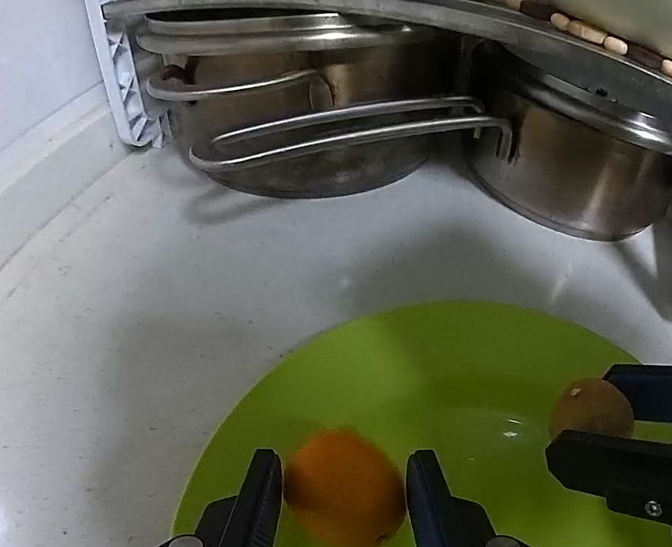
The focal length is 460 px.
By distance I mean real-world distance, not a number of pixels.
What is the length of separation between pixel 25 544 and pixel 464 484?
7.19 inches

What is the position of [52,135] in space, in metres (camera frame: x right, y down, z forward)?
(-0.193, -0.103, 0.263)

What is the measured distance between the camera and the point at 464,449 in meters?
0.161

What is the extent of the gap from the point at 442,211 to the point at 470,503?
0.667 ft

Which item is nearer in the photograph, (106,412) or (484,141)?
(106,412)

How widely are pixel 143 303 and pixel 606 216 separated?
0.266 metres

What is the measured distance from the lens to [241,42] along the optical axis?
0.623ft

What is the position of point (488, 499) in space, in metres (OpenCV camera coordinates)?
(0.057, 0.081, 0.146)

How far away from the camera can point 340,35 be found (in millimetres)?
189

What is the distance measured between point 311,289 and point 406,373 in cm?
7.0

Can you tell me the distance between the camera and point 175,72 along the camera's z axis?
21.7 centimetres

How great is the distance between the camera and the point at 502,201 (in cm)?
27.2

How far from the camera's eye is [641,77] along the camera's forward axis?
0.140 meters

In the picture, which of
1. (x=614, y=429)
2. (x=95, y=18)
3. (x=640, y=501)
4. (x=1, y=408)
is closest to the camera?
(x=640, y=501)

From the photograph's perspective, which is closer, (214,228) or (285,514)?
(285,514)

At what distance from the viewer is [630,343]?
0.660ft

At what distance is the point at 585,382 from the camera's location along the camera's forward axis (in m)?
0.119
